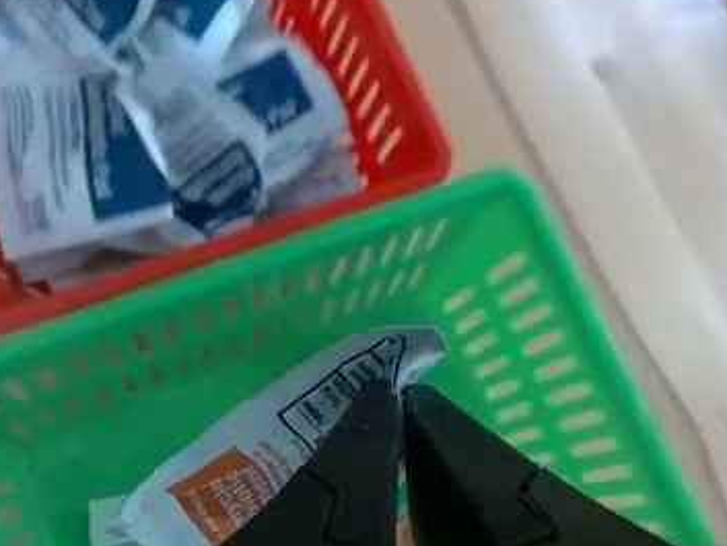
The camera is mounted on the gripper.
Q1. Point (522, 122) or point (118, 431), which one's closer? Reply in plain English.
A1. The nearer one is point (118, 431).

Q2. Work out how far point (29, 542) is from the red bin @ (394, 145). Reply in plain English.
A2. Somewhere around 13.5 cm.

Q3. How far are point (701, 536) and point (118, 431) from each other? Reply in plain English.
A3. Roughly 14.4 cm in a straight line.

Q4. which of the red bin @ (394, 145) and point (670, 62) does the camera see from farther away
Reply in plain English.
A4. Point (670, 62), by depth.

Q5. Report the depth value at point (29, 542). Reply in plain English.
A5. Close to 15.9 cm.

